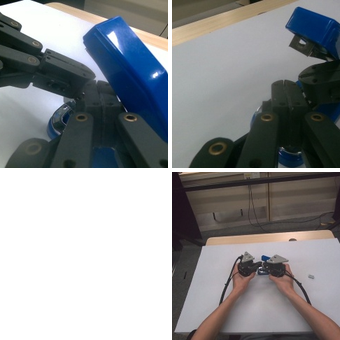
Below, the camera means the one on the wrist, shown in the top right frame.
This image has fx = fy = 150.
Question: Identify whichever of the blue stapler at (326, 33) and the spot at pixel (226, 66) lies farther from the camera. Answer in a sentence.
Answer: In terms of distance to the camera, between the blue stapler at (326, 33) and the spot at pixel (226, 66) the larger belongs to the spot at pixel (226, 66).

Question: Identify whichever of the spot at pixel (301, 83) and the spot at pixel (192, 141) lies farther from the camera. Answer in a sentence.
Answer: In terms of distance to the camera, between the spot at pixel (301, 83) and the spot at pixel (192, 141) the larger belongs to the spot at pixel (192, 141).

Question: Identify whichever of the spot at pixel (251, 99) and the spot at pixel (317, 99) lies farther from the camera. Answer in a sentence.
Answer: In terms of distance to the camera, between the spot at pixel (251, 99) and the spot at pixel (317, 99) the larger belongs to the spot at pixel (251, 99).

Question: How far does the spot at pixel (182, 73) lie from the point of view of this shot? [meters] Answer in a sentence.
Answer: In this image, the depth of the spot at pixel (182, 73) is roughly 0.193 metres.

Question: What's the depth to the spot at pixel (250, 85)? [meters] Answer in a sentence.
Answer: The spot at pixel (250, 85) is at a depth of 0.175 metres.

Question: need distance the spot at pixel (251, 99) to the blue stapler at (326, 33)
[meters] Answer in a sentence.
Answer: In the real scene, the spot at pixel (251, 99) and the blue stapler at (326, 33) are separated by 0.101 metres, point to point.

